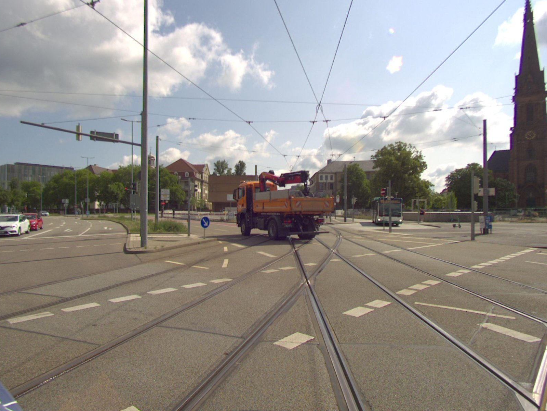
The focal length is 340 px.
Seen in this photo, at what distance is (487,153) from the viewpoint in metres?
24.5

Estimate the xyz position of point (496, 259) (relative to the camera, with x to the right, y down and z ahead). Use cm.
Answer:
(723, 170, 1153)

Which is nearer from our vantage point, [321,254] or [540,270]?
[540,270]

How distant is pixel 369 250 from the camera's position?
44.7ft

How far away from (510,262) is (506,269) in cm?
143

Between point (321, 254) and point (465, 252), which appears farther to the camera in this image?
point (465, 252)

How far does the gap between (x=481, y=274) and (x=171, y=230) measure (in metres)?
19.7

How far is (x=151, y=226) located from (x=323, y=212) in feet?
42.8

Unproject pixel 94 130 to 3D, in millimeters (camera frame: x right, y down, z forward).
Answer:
(-10070, -4095, 18652)

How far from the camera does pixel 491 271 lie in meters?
9.15

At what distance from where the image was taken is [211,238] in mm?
20346

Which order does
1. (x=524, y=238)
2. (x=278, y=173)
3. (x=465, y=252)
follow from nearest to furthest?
(x=465, y=252) → (x=278, y=173) → (x=524, y=238)

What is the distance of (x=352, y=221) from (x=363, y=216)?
94.8 ft

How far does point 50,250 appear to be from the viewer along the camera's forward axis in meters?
13.4

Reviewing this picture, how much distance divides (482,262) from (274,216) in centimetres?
986

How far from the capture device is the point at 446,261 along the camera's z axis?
10780 millimetres

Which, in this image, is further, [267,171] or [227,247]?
[267,171]

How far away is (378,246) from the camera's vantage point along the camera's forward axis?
15327 mm

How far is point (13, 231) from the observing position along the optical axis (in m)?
21.1

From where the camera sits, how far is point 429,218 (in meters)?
49.3

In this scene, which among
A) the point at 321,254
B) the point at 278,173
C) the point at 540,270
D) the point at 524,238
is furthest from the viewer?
the point at 524,238

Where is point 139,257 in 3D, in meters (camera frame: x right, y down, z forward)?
(-4.35, 1.65, 10.85)

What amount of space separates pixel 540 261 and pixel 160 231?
1984 centimetres
